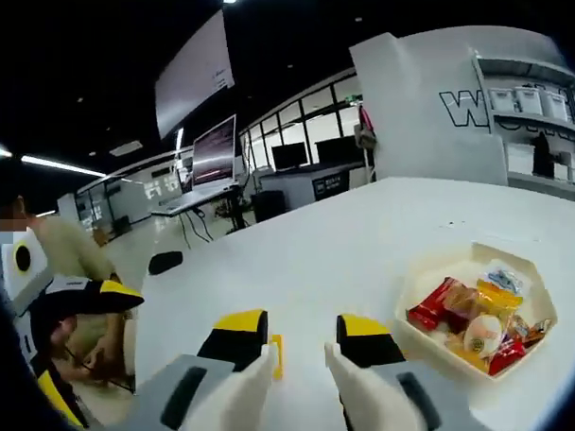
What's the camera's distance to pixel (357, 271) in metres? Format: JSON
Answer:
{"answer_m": 0.27}
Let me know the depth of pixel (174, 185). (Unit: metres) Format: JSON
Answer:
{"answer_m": 5.27}
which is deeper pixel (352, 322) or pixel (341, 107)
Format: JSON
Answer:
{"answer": "pixel (341, 107)"}
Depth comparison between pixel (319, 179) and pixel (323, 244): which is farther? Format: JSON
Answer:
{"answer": "pixel (319, 179)"}
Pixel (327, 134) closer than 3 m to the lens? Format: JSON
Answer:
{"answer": false}
